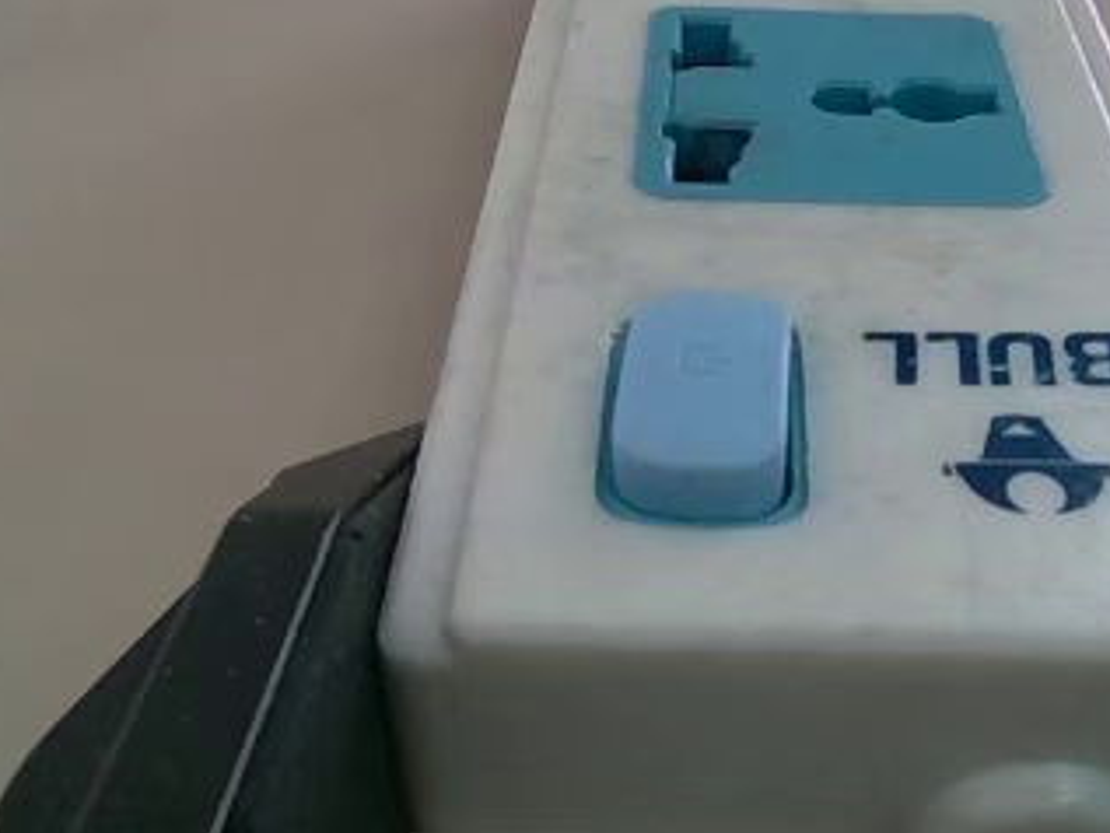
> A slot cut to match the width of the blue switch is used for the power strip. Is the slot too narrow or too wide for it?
Too narrow
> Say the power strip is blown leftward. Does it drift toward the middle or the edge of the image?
The middle
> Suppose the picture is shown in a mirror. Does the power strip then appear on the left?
Yes
